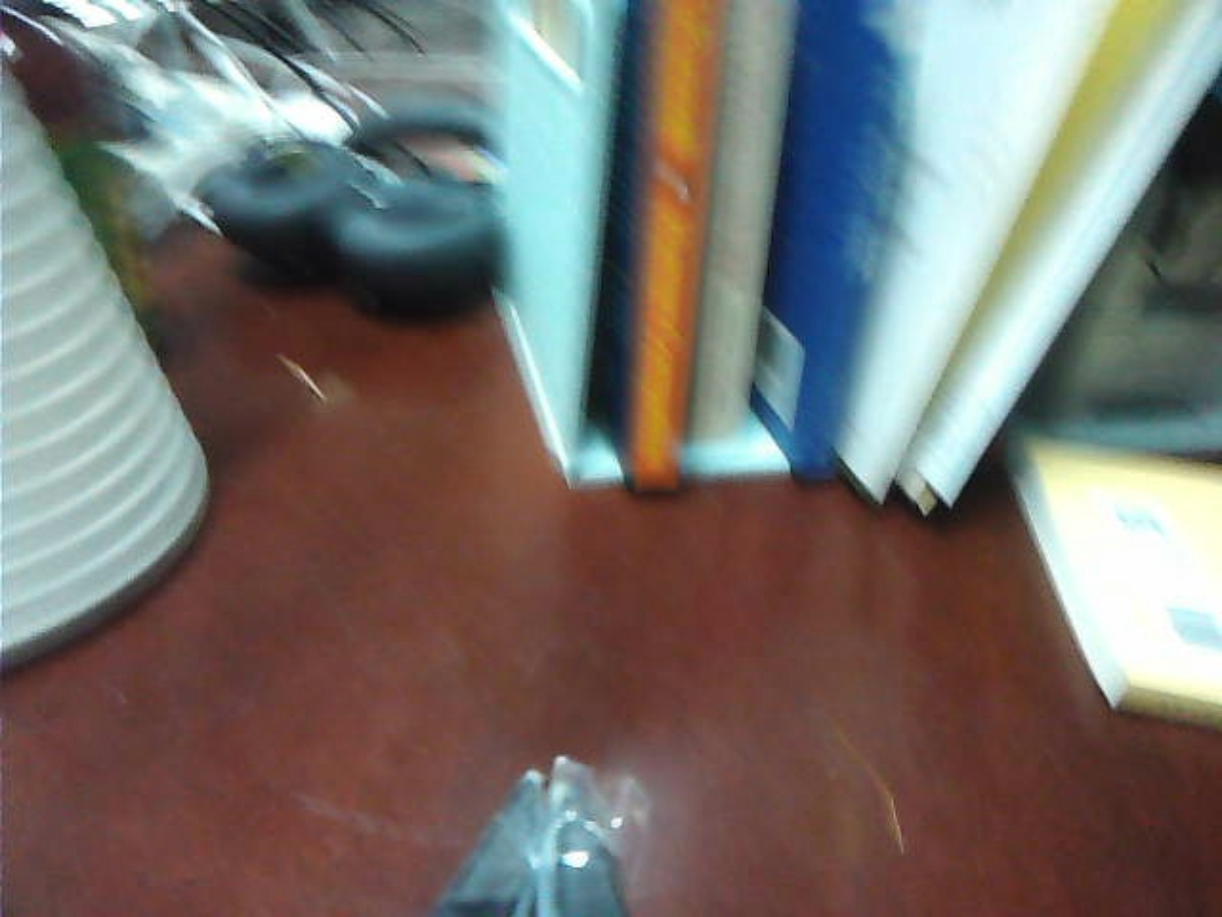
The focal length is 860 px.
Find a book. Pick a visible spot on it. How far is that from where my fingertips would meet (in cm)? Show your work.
Where the fingertips would meet: pixel (542, 808), depth: about 9.5 cm
Book: pixel (757, 62), depth: about 27.2 cm
Forward = object depth - fingertip depth = 27.2 - 9.5 = 17.7 cm
Right of the fingertips: about 5.0 cm
Down from the fingertips: about -16.3 cm
Total distance = sqrt(forward^2 + right^2 + down^2) = sqrt(17.7^2 + 5.0^2 + (-16.3)^2) = 24.6 cm
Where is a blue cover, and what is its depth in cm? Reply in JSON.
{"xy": [837, 161], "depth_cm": 30.2}
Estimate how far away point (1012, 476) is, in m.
0.377
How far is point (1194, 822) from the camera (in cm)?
24.6
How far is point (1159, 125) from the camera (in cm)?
26.7
